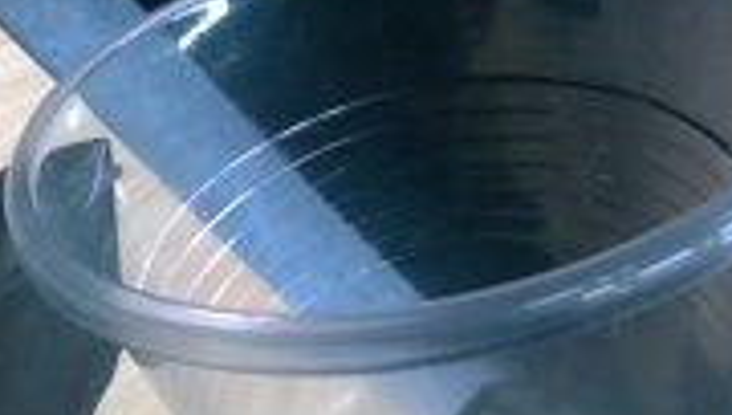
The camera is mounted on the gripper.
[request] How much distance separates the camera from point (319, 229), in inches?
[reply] 5.4
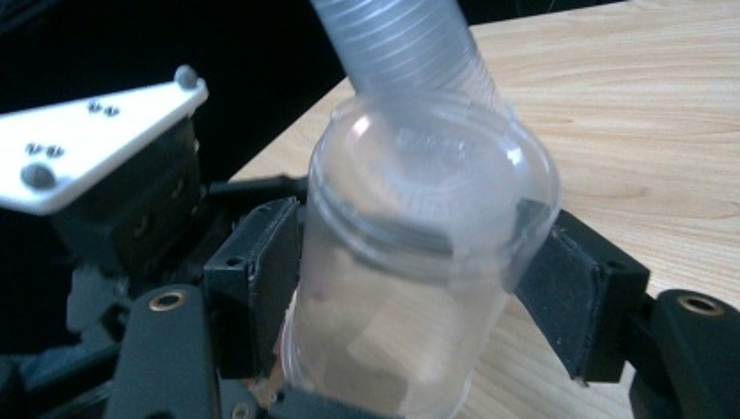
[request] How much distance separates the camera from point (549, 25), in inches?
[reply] 17.0
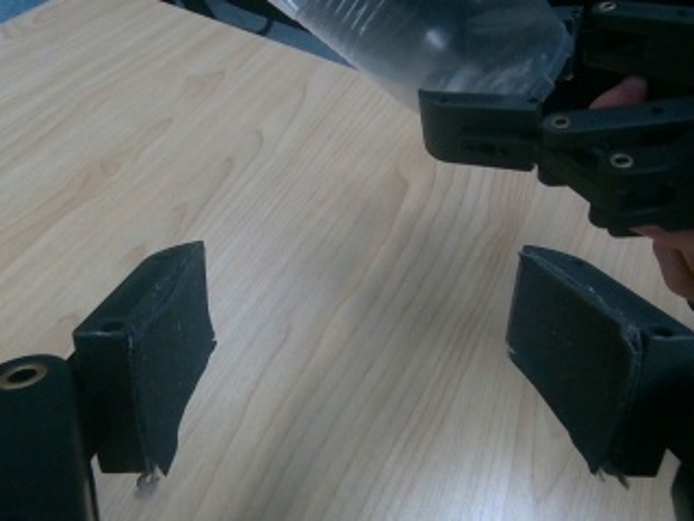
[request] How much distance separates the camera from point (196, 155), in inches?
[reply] 11.6
